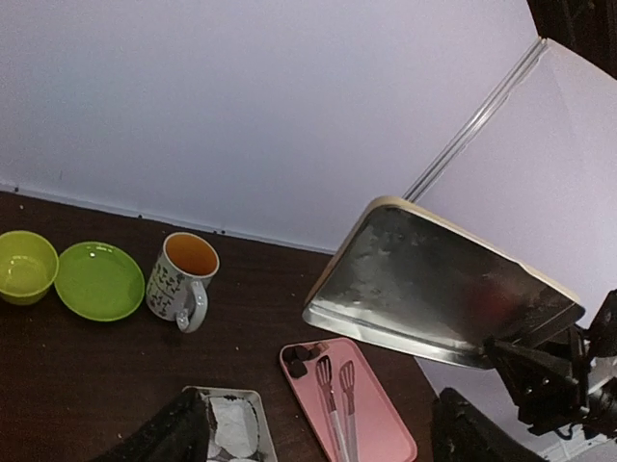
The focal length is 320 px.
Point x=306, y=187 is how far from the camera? I'd say 0.781 m.
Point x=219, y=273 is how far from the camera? I'd say 0.623 m.
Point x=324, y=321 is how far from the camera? I'd say 0.219 m.
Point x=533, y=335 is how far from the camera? I'd say 0.219 m.
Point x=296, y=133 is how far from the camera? I'd say 0.659 m.
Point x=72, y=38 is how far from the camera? I'd say 0.330 m.
